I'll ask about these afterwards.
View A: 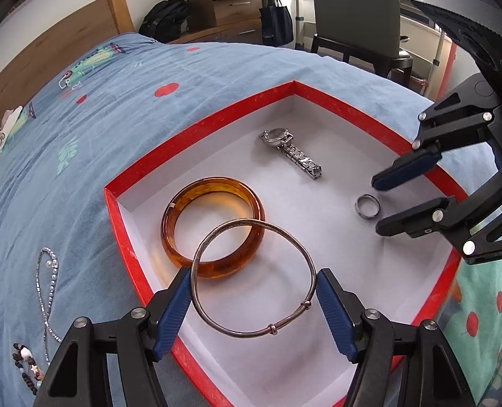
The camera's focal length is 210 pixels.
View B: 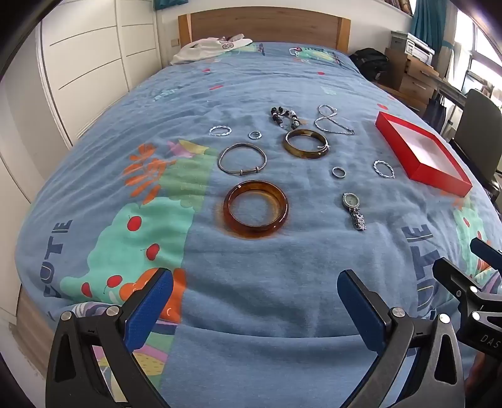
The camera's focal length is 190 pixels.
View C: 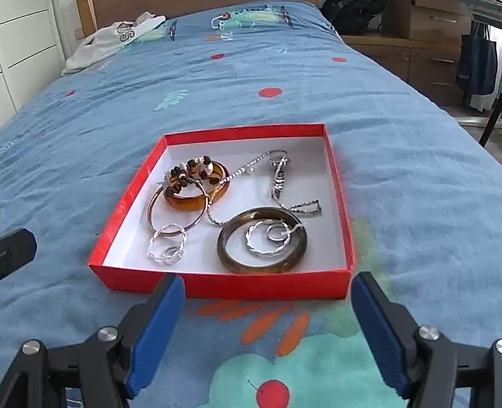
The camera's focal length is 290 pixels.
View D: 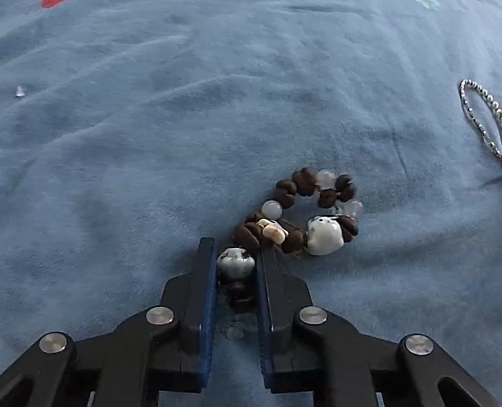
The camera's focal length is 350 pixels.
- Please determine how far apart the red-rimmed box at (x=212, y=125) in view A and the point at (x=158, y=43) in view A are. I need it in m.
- The distance is about 1.043 m.
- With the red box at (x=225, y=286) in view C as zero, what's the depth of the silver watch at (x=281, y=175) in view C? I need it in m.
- It's 0.118 m farther away.
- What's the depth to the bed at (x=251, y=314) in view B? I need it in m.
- Estimated at 0.156 m.
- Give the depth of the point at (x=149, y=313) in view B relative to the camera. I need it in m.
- 0.073 m, roughly.
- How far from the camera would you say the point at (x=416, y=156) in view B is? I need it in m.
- 0.226 m from the camera.
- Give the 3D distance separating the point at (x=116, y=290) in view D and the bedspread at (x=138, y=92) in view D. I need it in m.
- 0.098 m
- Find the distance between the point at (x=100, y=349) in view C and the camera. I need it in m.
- Its depth is about 0.066 m.
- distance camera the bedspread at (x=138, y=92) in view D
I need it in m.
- I'd say 0.158 m.
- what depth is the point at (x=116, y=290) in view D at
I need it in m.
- Close to 0.111 m.
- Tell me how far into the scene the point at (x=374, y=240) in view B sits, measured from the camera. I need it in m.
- It's about 0.192 m away.
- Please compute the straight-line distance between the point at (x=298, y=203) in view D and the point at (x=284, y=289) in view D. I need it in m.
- It comes to 0.051 m.
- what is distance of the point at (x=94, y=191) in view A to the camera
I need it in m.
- The camera is 0.182 m from the point at (x=94, y=191) in view A.
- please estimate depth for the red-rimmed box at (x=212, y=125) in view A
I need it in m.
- Around 0.173 m.
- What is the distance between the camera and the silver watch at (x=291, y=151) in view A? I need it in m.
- 0.179 m.
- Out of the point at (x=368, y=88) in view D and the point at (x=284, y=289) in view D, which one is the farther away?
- The point at (x=368, y=88) in view D is further away.
